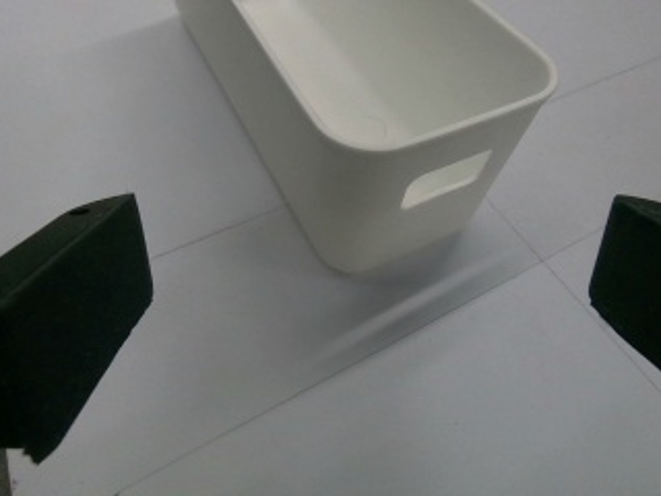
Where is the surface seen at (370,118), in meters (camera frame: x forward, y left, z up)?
(0.280, -0.025, 0.081)

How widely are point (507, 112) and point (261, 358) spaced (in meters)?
0.139

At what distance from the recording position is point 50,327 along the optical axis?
0.209ft

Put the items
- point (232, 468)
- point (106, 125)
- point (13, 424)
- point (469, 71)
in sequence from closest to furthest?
1. point (13, 424)
2. point (232, 468)
3. point (469, 71)
4. point (106, 125)

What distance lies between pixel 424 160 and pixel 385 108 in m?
0.143

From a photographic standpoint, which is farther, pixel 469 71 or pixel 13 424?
pixel 469 71

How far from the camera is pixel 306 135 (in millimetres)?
156

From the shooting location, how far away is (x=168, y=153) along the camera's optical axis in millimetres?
261

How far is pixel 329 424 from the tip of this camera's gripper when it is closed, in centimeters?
10.8

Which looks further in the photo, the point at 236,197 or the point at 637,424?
the point at 236,197

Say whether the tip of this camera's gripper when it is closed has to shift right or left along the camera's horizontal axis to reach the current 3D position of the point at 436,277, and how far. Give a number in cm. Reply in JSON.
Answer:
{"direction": "right", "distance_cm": 4.6}

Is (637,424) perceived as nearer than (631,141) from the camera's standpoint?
Yes

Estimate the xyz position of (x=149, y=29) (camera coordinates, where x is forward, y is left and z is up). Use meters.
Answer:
(0.325, 0.130, 0.157)

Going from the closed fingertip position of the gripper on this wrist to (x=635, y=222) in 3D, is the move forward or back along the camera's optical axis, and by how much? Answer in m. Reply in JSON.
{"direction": "back", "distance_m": 0.033}

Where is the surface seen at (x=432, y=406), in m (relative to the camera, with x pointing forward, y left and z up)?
(0.188, -0.043, -0.067)

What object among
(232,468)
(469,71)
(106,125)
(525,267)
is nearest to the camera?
(232,468)

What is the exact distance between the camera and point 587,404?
7.50 inches

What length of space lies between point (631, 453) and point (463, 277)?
10.0 cm

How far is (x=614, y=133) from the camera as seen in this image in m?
0.283

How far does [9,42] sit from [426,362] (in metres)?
0.347

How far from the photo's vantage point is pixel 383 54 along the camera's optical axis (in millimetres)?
269

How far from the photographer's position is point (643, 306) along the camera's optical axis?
0.075 m

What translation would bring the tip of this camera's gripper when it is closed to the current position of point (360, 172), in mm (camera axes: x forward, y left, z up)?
(40, -3, 20)

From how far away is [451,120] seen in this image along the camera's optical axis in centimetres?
23.1

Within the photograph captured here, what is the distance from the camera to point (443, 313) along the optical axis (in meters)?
0.212

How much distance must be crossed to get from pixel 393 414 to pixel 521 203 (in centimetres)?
14.0

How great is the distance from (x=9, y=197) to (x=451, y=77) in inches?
9.36
